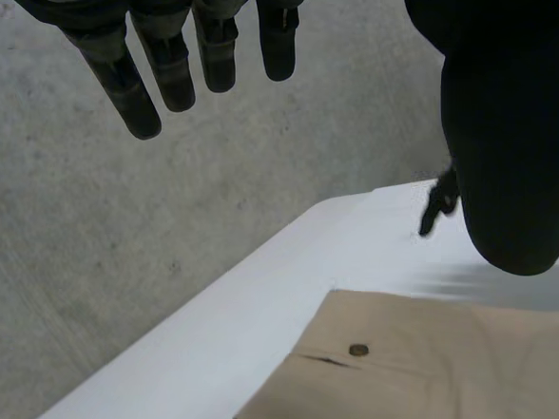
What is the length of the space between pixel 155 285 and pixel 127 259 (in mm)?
71

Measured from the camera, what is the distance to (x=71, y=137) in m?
0.635

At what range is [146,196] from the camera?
0.708 metres

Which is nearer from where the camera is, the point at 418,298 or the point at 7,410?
the point at 418,298

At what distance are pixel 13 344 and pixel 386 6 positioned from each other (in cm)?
142.1

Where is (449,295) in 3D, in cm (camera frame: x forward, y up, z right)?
(40.0, -9.4, 18.6)

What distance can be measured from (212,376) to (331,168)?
718 millimetres

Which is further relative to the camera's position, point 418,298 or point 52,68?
point 52,68

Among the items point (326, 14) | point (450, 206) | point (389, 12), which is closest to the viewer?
point (450, 206)

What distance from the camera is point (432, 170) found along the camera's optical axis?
1.441m

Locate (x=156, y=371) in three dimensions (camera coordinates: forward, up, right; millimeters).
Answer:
(525, -231, -174)

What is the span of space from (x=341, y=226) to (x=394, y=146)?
64.6 cm

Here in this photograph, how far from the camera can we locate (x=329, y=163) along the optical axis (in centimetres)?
104.7

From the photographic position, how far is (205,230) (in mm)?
781

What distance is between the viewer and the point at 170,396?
449 mm

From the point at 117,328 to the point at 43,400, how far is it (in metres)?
0.142

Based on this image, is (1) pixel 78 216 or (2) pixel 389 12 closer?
(1) pixel 78 216

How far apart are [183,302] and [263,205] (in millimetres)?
290

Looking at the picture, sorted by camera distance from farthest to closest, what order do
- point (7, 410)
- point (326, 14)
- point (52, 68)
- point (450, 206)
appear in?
point (326, 14) → point (52, 68) → point (7, 410) → point (450, 206)

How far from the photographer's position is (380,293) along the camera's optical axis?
0.446 metres

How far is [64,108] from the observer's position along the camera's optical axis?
63.2cm

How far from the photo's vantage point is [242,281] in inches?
27.70

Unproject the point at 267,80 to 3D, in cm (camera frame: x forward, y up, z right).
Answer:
(92.4, 31.7, -2.9)
